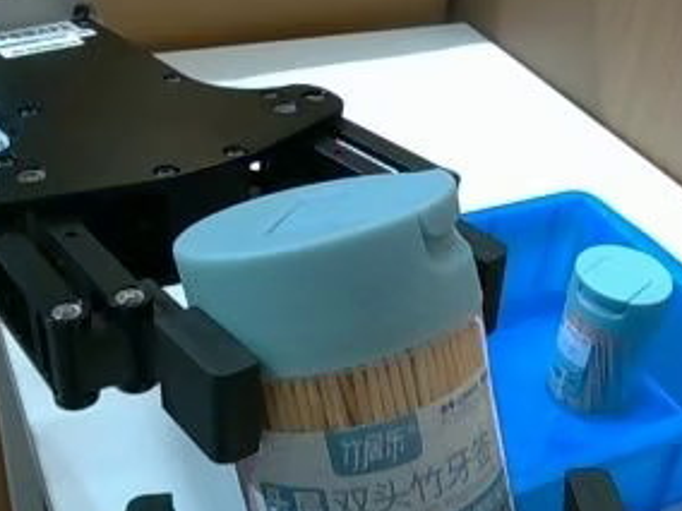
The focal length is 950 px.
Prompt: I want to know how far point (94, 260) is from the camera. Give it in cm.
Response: It's 16.2 centimetres away.

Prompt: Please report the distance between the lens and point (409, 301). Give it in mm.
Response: Estimated at 143 millimetres.

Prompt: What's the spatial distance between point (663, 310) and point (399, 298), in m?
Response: 0.355 metres or so.

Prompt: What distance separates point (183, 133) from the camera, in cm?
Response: Looks like 19.9 centimetres.

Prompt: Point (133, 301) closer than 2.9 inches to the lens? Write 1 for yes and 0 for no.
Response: 0

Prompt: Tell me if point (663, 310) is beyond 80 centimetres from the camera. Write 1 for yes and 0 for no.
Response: 0

